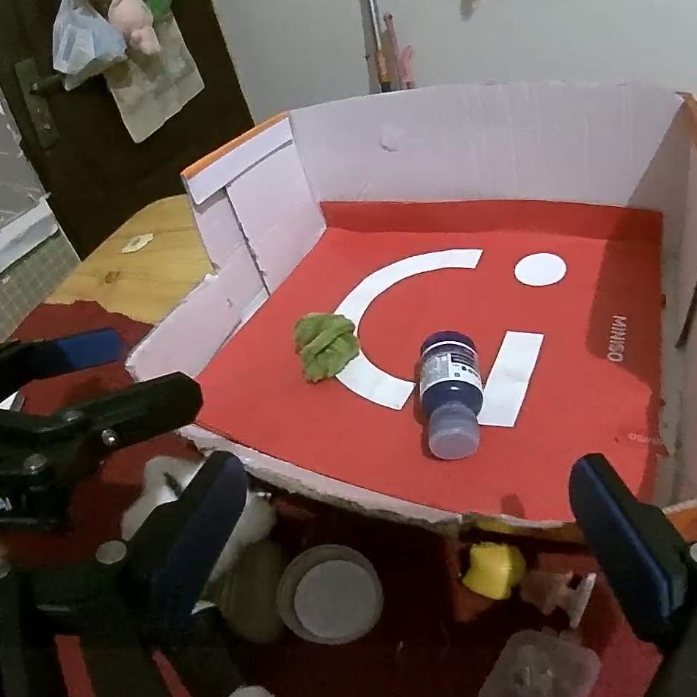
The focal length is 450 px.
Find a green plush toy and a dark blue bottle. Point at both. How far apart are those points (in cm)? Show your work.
Green plush toy: at (326, 344), depth ≈ 23.4 cm
Dark blue bottle: at (450, 392), depth ≈ 18.8 cm
Gap in the image plane ≈ 6.3 cm
Depth gap = 23.4 − 18.8 = 4.6 cm
Distance = √(gap in the image plane² + depth gap²) = √(6.3² + 4.6²) = 7.8 cm
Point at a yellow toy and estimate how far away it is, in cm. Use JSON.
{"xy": [493, 567], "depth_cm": 14.1}
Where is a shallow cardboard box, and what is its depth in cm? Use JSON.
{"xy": [482, 130], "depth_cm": 26.6}
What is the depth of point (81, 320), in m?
0.387
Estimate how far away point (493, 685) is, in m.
0.115
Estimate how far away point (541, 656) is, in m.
0.116
